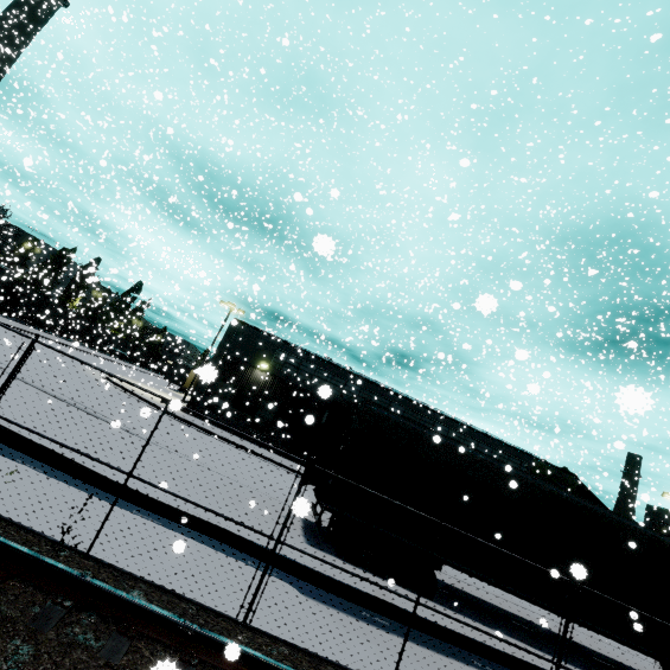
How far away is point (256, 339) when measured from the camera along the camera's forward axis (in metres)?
29.5

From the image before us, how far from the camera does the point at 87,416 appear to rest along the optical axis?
11681 millimetres

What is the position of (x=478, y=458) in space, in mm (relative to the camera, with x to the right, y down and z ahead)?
(3733, 3241, 10169)

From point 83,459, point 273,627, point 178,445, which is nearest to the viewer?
point 273,627

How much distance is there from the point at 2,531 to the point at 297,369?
25.5m

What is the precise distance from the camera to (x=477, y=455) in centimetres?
1017

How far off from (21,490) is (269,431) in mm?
23248

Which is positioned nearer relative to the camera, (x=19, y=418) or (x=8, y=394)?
(x=19, y=418)

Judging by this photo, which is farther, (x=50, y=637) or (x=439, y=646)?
(x=439, y=646)

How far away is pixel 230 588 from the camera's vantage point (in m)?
5.67

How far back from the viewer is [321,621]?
598 cm

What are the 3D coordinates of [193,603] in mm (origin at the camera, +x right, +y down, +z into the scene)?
(-1758, 3325, 4736)

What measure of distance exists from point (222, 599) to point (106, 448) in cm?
570

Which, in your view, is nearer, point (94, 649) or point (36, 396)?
point (94, 649)

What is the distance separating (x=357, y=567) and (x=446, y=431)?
76.2ft

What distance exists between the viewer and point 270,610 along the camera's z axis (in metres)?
5.61

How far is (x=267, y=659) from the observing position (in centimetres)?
379

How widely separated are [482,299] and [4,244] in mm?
85603

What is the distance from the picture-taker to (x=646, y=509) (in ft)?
224

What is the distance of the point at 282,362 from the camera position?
29697 millimetres

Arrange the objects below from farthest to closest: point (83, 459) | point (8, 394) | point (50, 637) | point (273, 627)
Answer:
1. point (8, 394)
2. point (83, 459)
3. point (273, 627)
4. point (50, 637)

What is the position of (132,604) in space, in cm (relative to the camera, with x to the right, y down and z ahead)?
(-197, 262, 369)

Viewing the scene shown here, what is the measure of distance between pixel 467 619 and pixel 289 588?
16.7 ft
